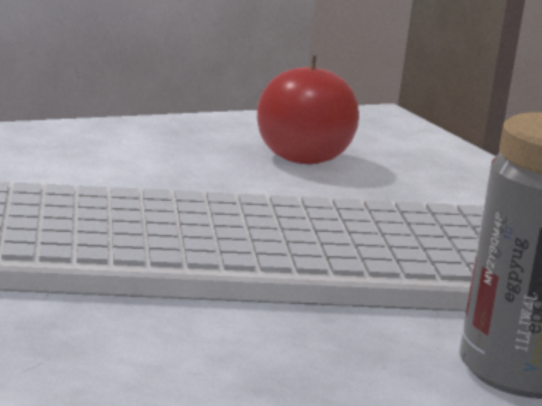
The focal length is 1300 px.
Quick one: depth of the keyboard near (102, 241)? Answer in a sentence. The scene depth at the keyboard near (102, 241) is 26.8 inches.
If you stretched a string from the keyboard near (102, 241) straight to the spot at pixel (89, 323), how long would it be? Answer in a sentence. The distance separating the keyboard near (102, 241) and the spot at pixel (89, 323) is roughly 2.7 inches.
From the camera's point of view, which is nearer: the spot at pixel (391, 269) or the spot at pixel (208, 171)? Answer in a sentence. Of the spot at pixel (391, 269) and the spot at pixel (208, 171), the shallower in depth is the spot at pixel (391, 269).
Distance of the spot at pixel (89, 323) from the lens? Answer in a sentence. In camera coordinates, the spot at pixel (89, 323) has a depth of 24.6 inches.
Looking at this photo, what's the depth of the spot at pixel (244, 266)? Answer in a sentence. The spot at pixel (244, 266) sits 26.4 inches from the camera.
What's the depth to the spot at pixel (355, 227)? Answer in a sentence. Relative to the camera, the spot at pixel (355, 227) sits at a depth of 29.1 inches.
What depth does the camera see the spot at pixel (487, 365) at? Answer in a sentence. The distance from the camera to the spot at pixel (487, 365) is 23.6 inches.
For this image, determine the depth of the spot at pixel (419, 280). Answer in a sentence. The picture puts the spot at pixel (419, 280) at a depth of 26.9 inches.
